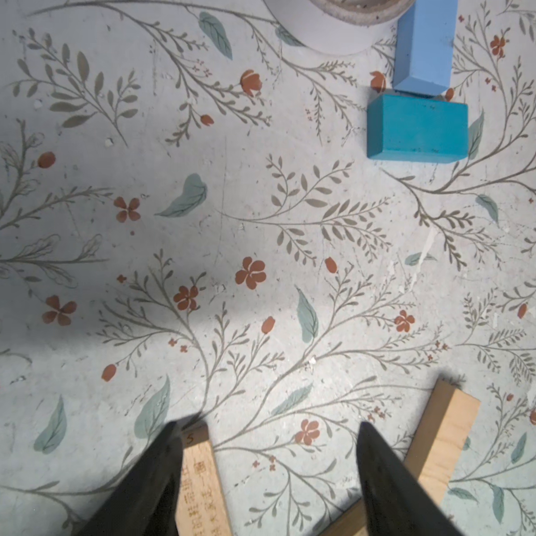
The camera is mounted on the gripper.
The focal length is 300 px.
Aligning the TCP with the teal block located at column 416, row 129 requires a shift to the right.
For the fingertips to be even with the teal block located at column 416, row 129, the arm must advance 11.9 cm.
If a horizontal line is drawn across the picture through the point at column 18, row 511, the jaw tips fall above it.
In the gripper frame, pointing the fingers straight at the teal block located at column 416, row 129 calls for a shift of 8.3 cm right and 7.7 cm up.
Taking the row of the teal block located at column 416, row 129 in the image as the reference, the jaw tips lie below it.
